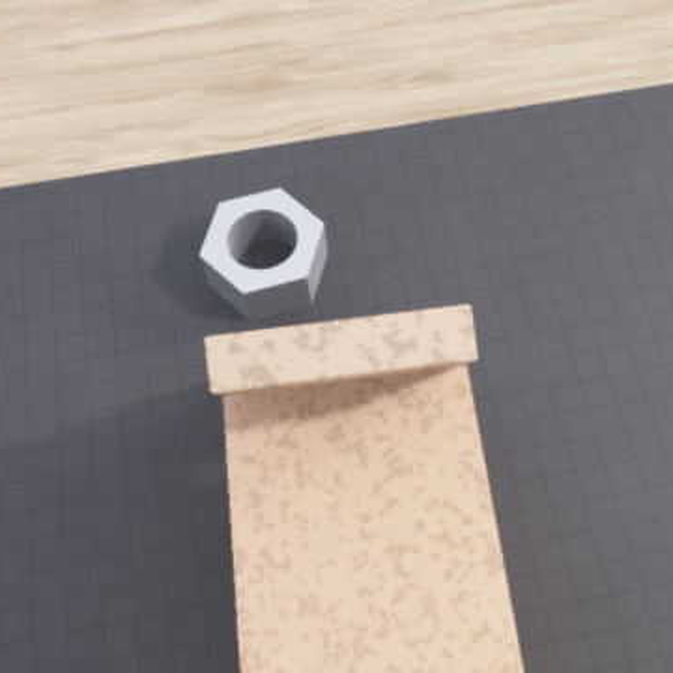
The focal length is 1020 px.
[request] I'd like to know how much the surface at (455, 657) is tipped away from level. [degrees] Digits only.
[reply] 0
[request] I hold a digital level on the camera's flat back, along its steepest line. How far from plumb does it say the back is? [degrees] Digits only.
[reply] 62
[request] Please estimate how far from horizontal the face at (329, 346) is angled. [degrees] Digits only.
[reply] 23
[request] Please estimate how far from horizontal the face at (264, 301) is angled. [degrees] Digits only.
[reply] 90
